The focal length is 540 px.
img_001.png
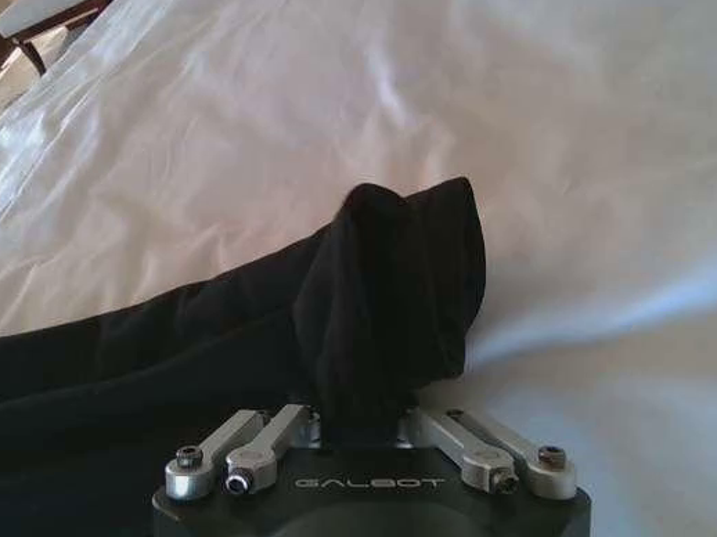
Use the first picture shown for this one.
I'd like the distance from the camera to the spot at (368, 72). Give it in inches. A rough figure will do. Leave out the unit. 15
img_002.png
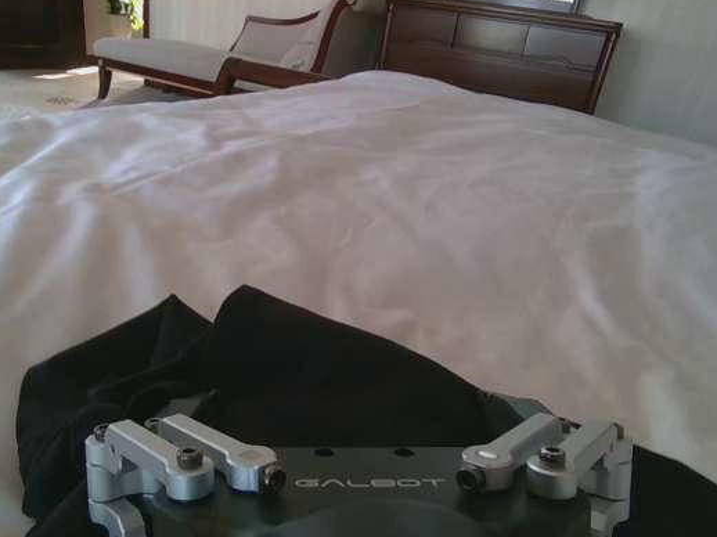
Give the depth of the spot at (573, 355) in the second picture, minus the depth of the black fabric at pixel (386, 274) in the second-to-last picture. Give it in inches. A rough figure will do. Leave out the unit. 6
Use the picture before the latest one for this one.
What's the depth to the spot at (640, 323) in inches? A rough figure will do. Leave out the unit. 8
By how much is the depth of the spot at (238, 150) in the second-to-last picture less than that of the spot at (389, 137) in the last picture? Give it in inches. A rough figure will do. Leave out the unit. 14
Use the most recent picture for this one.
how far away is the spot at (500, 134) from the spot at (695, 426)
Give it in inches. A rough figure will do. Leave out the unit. 26
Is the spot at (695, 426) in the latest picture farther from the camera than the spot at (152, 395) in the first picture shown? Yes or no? yes
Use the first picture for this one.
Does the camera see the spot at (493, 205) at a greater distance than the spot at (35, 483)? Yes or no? yes
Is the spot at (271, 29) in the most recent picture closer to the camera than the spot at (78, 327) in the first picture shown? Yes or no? no
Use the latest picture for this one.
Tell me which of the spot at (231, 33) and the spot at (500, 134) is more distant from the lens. spot at (231, 33)
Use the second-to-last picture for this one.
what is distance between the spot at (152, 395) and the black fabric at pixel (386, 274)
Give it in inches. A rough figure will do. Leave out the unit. 5
